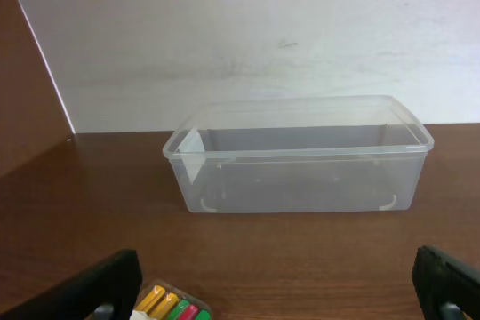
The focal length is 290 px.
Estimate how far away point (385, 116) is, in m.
0.463
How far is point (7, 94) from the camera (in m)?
0.545
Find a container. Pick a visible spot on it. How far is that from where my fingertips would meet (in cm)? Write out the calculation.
Where the fingertips would meet: at (276, 262), depth ≈ 9.5 cm
Container: at (320, 155), depth ≈ 32.5 cm
Forward = object depth - fingertip depth = 32.5 - 9.5 = 23.0 cm
Right of the fingertips ≈ 4.7 cm
Down from the fingertips ≈ -4.0 cm
Total distance = √(forward² + right² + down²) = √(23.0² + 4.7² + (-4.0)²) = 23.8 cm
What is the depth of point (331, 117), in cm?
49.1
